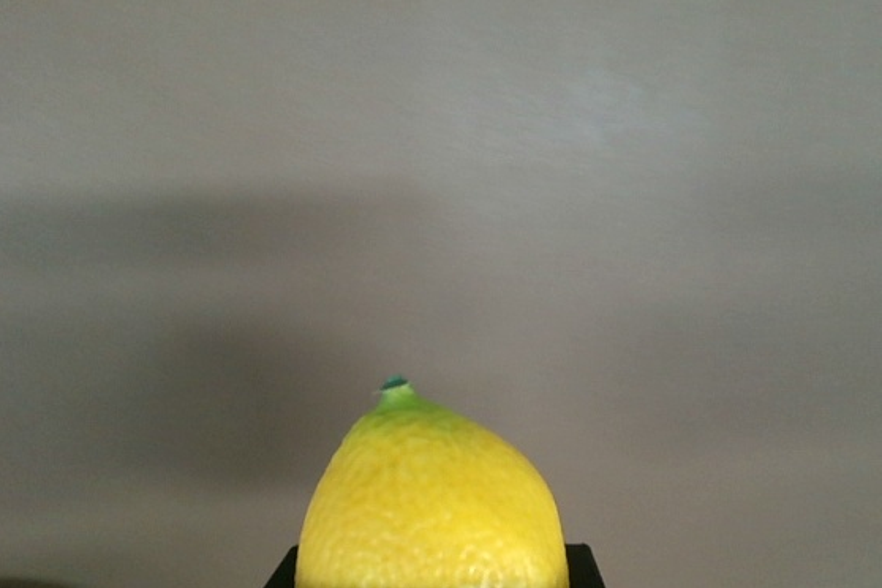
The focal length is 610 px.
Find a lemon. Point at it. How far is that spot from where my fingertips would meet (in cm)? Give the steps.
Where the fingertips would meet: at (441, 566), depth ~ 16.4 cm
Lemon: at (433, 574), depth ~ 11.6 cm
Ahead = object depth - fingertip depth = 11.6 - 16.4 = -4.8 cm
Right of the fingertips ~ 0.2 cm
Down from the fingertips ~ -1.6 cm
Distance = sqrt(ahead**2 + right**2 + down**2) = sqrt((-4.8)**2 + 0.2**2 + (-1.6)**2) = 5.1 cm
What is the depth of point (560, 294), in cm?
31.4
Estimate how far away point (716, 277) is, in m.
0.323
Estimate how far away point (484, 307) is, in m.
0.311
